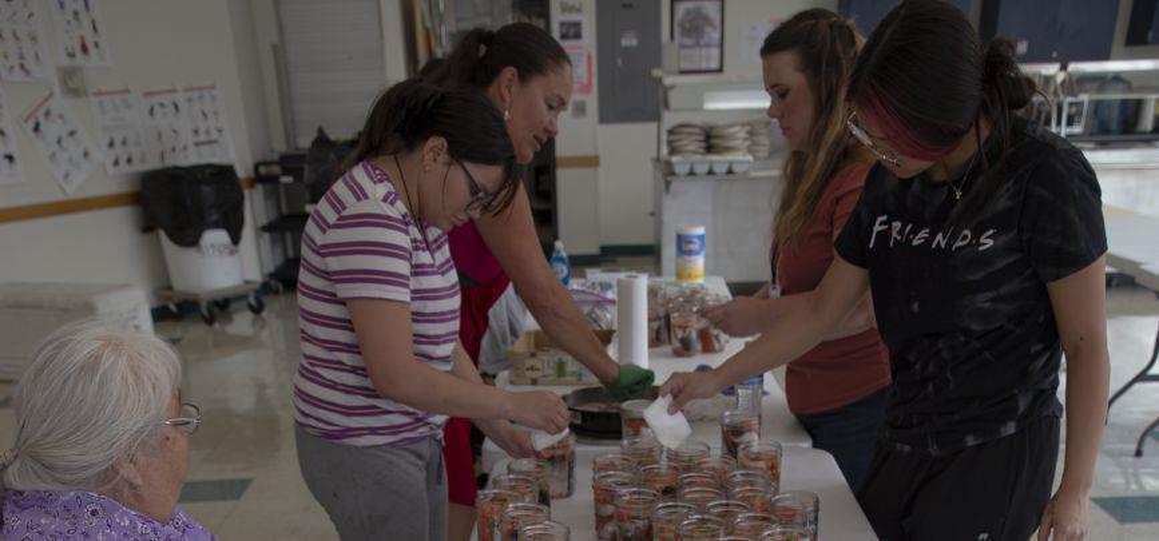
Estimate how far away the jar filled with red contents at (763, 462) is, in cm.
124.6
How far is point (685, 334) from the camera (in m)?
2.02
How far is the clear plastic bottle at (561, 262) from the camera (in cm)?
262.5
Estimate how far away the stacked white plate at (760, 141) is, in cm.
517.2
